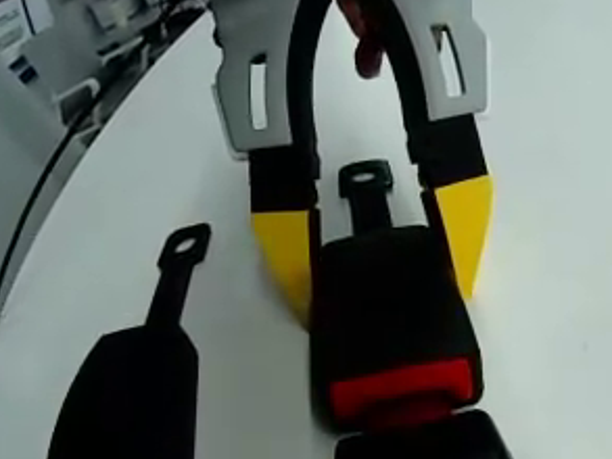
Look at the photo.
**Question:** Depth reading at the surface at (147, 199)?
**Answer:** 297mm

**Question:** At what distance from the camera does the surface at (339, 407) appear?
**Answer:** 125mm

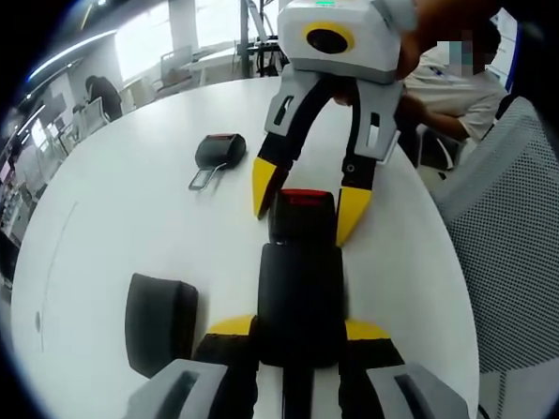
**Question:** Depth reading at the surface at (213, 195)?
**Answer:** 191mm

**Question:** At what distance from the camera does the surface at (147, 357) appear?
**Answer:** 76mm

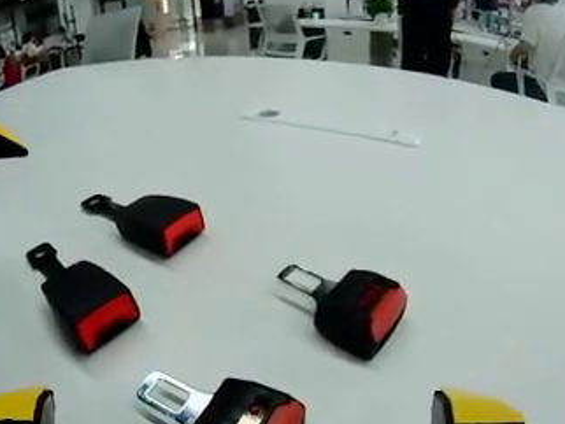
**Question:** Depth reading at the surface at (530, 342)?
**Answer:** 216mm

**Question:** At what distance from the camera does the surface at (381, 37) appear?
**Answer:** 2947mm

